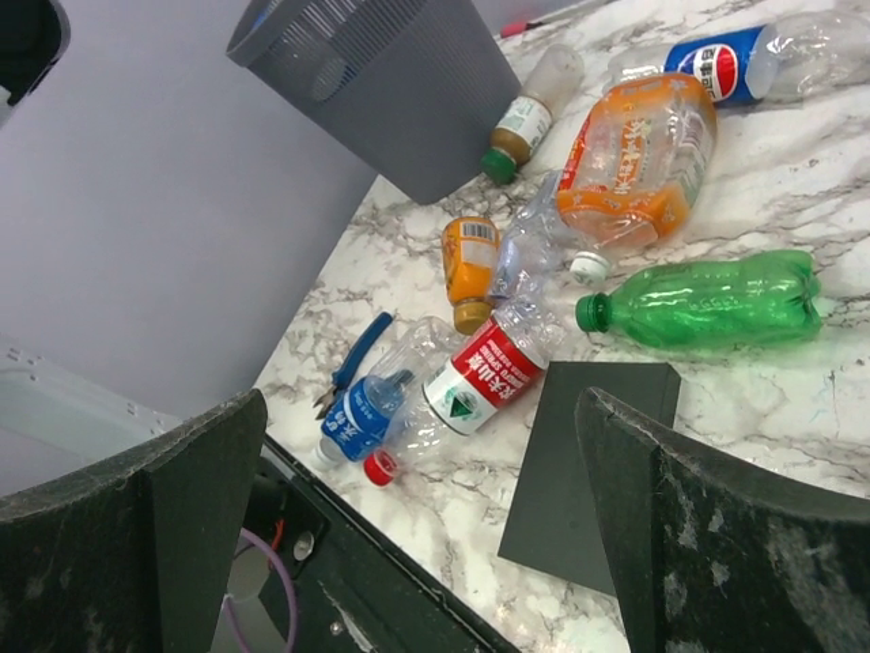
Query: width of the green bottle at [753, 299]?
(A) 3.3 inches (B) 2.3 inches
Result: B
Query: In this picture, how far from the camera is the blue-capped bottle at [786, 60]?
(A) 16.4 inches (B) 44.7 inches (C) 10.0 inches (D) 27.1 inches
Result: A
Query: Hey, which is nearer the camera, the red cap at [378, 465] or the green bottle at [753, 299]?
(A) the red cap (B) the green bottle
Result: B
